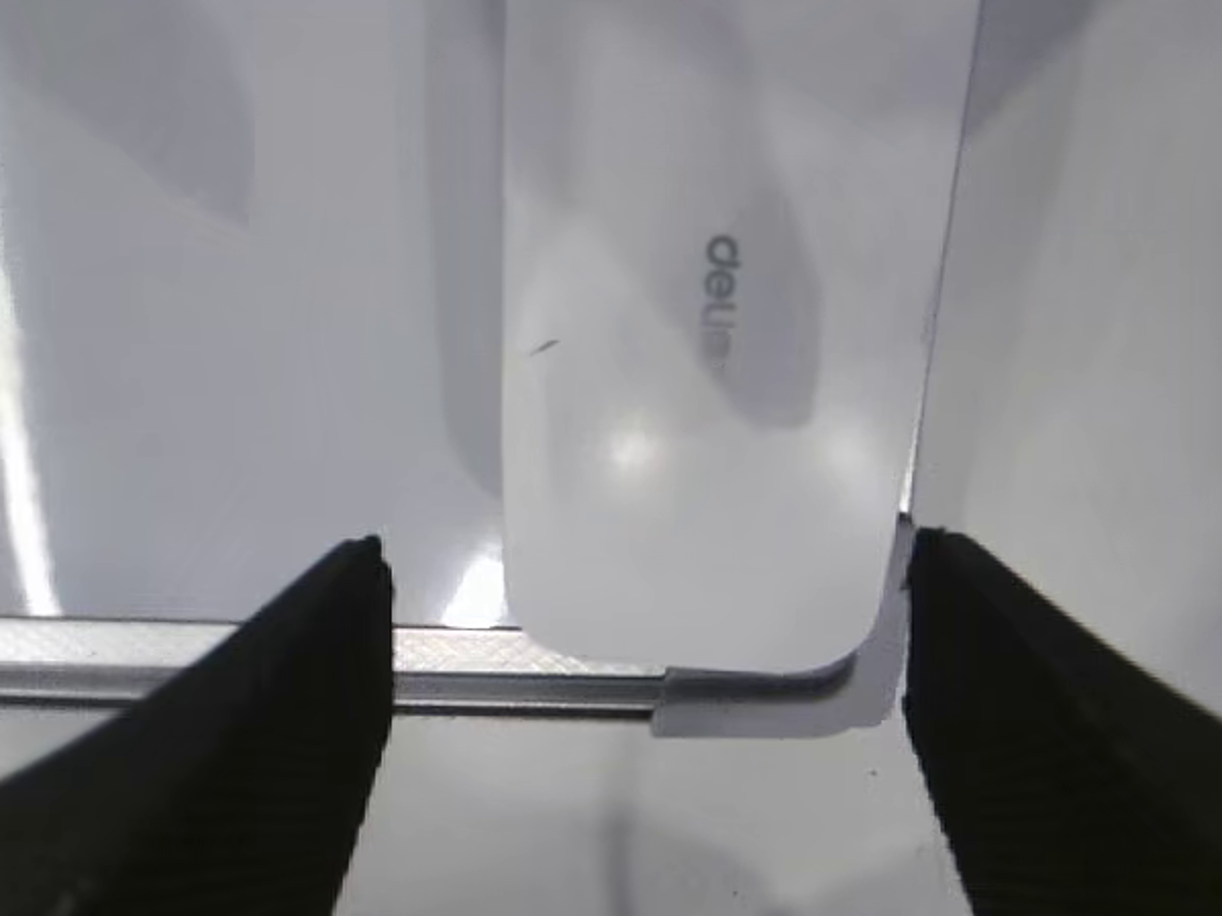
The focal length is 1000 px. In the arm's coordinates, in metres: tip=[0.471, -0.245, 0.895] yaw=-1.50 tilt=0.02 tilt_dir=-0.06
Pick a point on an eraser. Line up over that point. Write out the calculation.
Eraser: pixel (723, 304)
Spot straight below the gripper: (642, 449)
Gap right in the image: about 0.012 m
Gap up in the image: about 0.024 m
Image right, in the arm's axes = (cos(yaw), sin(yaw)) = (cos(-1.50), sin(-1.50)) = (0.071, -0.997)
Image up, in the arm's axes = (-sin(yaw), cos(yaw)) = (0.997, 0.071)
Move = gap right * image right + gap up * image up = 0.012 * (0.071, -0.997) + 0.024 * (0.997, 0.071) = (0.025, -0.010) m
Target = tip + move = (0.471, -0.245) + (0.025, -0.010) = (0.496, -0.255) m
Length of the move = sqrt(0.025^2 + (-0.010)^2) = 0.027 m
Lined up to begin with (within 0.02 m)? 0.027 >= 0.02, so no
